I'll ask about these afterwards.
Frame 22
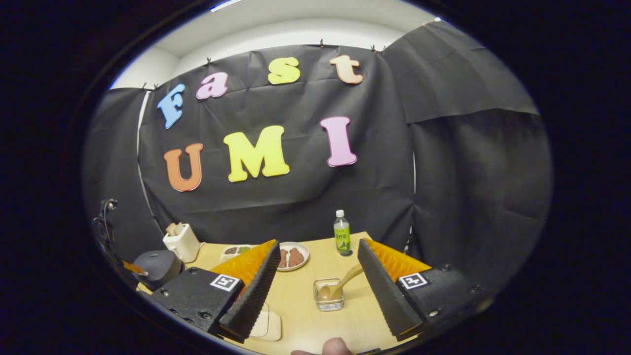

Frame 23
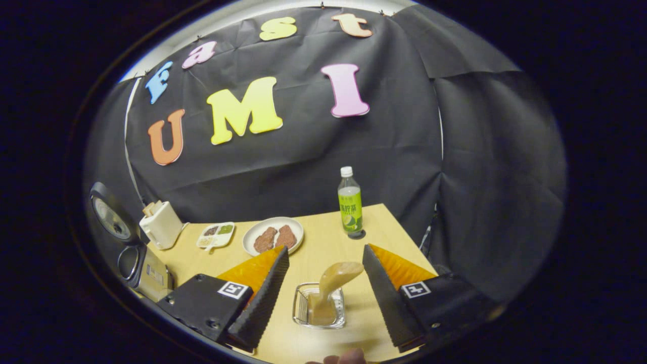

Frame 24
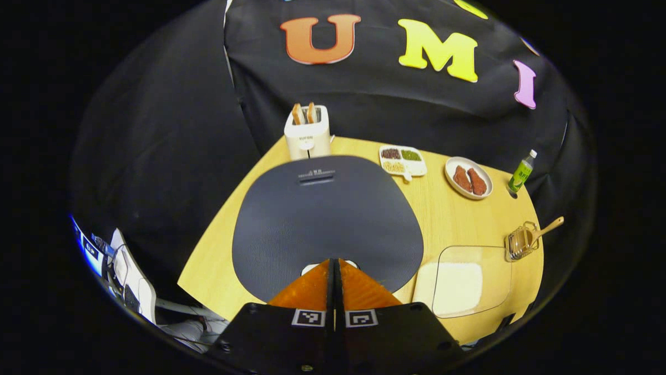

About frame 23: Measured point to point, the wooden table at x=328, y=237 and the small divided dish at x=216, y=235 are 42.6 centimeters apart.
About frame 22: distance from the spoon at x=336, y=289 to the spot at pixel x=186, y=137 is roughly 110.7 centimeters
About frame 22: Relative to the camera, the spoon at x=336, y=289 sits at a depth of 31.2 centimeters.
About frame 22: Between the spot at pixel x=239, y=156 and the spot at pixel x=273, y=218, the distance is 43.8 centimeters.
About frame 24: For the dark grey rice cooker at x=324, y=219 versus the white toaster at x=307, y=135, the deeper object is the white toaster.
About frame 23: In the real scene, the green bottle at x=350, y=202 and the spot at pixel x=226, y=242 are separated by 44.2 centimeters, point to point.
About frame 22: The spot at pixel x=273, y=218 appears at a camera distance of 84.9 centimeters.
